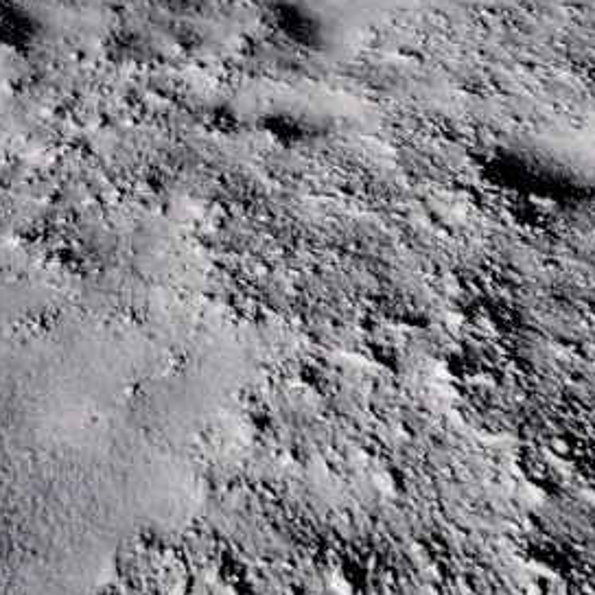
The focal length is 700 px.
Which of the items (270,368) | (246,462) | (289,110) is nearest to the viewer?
(246,462)

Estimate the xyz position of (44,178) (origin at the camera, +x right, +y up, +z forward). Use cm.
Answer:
(-135, 64, 376)

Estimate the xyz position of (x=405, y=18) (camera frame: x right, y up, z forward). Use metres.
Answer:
(0.76, 1.95, 4.87)

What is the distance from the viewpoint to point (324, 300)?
9.59ft

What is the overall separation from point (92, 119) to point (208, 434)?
249 cm

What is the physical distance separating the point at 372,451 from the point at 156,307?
3.73 feet

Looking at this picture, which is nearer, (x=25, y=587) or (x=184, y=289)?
(x=25, y=587)

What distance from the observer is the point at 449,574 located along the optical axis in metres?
2.02

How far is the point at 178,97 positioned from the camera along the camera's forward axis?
4.29m

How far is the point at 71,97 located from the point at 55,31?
86 centimetres

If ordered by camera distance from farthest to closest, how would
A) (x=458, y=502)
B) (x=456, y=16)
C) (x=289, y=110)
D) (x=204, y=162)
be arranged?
(x=456, y=16) > (x=289, y=110) > (x=204, y=162) > (x=458, y=502)

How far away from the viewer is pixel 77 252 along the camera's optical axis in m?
3.25

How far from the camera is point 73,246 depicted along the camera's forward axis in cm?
329

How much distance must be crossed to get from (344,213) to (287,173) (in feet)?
1.48

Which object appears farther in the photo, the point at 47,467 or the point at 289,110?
the point at 289,110

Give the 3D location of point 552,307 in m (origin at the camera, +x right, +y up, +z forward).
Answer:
(1.04, -0.04, 2.83)

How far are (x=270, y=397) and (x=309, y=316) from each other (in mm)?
447

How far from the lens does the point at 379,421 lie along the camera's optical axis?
2.44 m

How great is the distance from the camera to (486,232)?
3.22 metres

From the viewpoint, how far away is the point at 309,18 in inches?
195

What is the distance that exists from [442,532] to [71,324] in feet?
5.51

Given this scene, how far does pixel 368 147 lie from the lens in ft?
12.4

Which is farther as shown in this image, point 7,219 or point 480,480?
point 7,219
